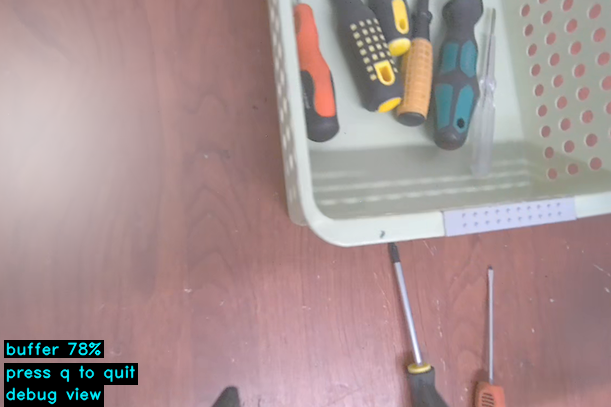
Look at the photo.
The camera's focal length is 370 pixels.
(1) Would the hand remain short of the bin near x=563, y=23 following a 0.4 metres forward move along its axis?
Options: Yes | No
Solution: No
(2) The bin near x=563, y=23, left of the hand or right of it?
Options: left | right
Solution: right
